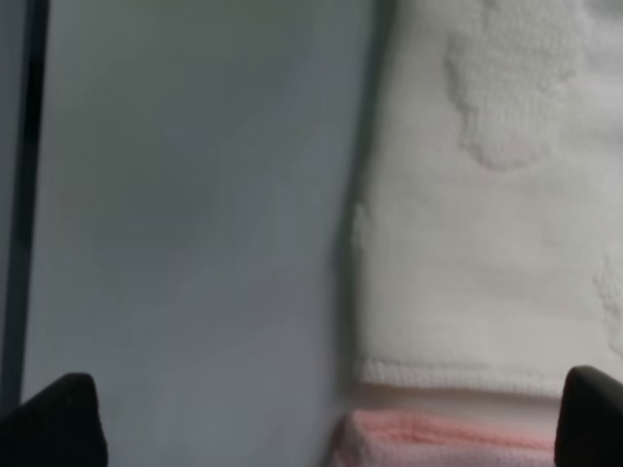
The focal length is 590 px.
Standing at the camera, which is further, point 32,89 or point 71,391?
point 32,89

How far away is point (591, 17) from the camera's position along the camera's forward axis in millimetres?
136

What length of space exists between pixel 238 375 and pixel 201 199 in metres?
0.047

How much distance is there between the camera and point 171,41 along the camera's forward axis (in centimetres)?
13.7

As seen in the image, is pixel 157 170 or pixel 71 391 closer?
pixel 71 391

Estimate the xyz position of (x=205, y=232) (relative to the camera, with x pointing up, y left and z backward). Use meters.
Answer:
(0.001, 0.027, -0.147)

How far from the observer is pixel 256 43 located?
137 millimetres

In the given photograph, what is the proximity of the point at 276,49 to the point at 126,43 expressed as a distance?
35 mm

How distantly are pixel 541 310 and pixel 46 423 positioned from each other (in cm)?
11.2

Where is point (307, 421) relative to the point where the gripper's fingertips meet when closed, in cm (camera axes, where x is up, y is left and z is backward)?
(-2.0, 0.4, -3.8)

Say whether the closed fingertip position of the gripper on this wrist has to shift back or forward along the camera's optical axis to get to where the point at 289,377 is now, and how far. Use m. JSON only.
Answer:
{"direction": "forward", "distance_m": 0.035}

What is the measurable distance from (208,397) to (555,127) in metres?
0.109

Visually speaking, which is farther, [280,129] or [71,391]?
[280,129]

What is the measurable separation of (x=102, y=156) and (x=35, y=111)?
0.060ft

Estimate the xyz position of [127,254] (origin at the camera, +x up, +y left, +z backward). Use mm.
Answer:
(-5, 47, -148)

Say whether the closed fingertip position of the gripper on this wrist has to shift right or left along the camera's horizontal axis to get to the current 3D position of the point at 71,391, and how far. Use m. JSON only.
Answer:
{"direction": "left", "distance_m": 0.045}

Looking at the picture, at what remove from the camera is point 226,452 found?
0.527ft

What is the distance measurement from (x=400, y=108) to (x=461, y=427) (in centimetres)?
8.2

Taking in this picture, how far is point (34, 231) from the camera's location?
14.7cm

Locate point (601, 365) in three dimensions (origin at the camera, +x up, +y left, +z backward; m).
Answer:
(-0.033, -0.072, -0.151)

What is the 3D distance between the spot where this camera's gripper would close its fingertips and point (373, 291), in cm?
3.0

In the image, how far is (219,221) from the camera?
14.6cm

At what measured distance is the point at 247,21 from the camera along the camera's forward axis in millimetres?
136

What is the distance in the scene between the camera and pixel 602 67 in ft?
0.456

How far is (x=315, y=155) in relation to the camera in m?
0.142
